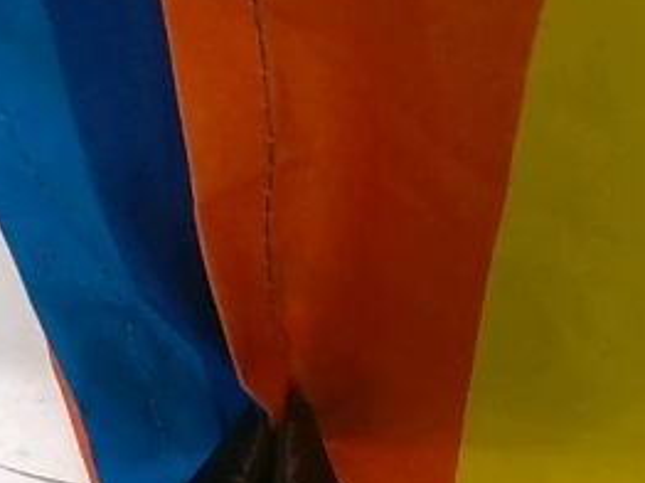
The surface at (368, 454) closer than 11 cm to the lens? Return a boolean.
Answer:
False
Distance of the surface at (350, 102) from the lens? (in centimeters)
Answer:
Roughly 11.4 cm from the viewpoint.
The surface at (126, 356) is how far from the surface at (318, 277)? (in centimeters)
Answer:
~3.1 cm
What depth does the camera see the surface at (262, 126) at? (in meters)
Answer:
I'd estimate 0.116 m.
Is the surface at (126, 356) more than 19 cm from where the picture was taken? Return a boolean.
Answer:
False
